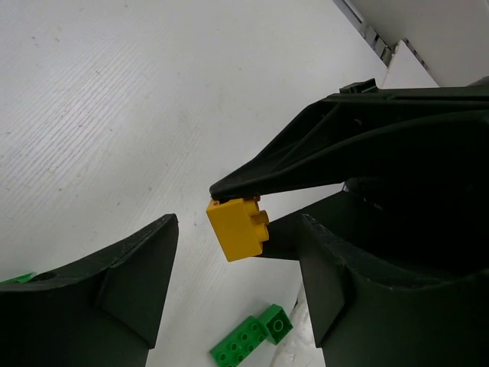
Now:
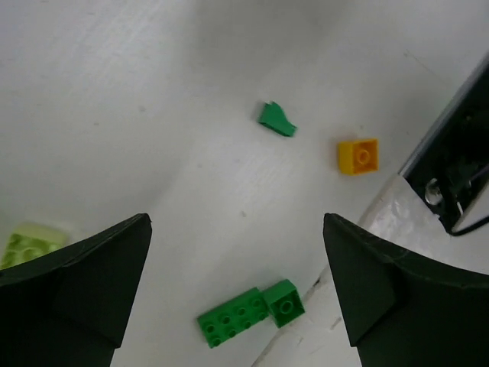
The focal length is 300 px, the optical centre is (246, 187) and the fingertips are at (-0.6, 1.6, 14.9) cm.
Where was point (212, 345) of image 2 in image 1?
out of view
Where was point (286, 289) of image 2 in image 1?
[275, 310]
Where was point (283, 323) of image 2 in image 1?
[278, 339]
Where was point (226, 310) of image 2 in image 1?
[232, 339]
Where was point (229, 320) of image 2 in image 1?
[236, 346]
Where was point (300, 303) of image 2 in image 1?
[288, 320]
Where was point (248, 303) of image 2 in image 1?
[248, 328]
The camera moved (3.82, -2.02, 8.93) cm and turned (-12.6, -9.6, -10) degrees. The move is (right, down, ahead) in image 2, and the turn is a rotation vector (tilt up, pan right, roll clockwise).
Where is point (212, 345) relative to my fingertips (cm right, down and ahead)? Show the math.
Same point in image 1: out of view, so can't triangulate
Depth by eye ≈ 27.3 cm
Right of the camera = (x − centre x) × depth / focal length = (212 − 246) × 27.3 / 300 = -3.1 cm
Down from the camera = (y − centre y) × depth / focal length = (345 − 187) × 27.3 / 300 = 14.4 cm
From the fingertips = (right, down, depth) − fingertips = (-3.1, 14.4, 27.3) − (-0.6, 1.6, 14.9) = (-2.5, 12.8, 12.4) cm
Between the fingers? no
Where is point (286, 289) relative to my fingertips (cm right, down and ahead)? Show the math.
Same point in image 1: (275, 310)
Lens distortion: small
Without the rotation = (275, 310) rotated by (12.6, 9.6, 10) degrees = (308, 248)
Parallax in y = 248 − 289 = -41 px
Pixels from centre = 248 − 187 = 61 px
Depth = (focal length × move down − pixels from centre × move ahead) / parallax = (300 × (-2.02) − 61 × 8.93) / (-41) = (-606 − 544.73) / (-41) = -1150.73 / (-41) = 28.1 cm
Right of the camera = (x − centre x) × depth / focal length = (286 − 246) × 28.1 / 300 = 3.7 cm
Down from the camera = (y − centre y) × depth / focal length = (289 − 187) × 28.1 / 300 = 9.6 cm
From the fingertips = (right, down, depth) − fingertips = (3.7, 9.6, 28.1) − (-0.6, 1.6, 14.9) = (4.3, 8.0, 13.2) cm
Between the fingers? no
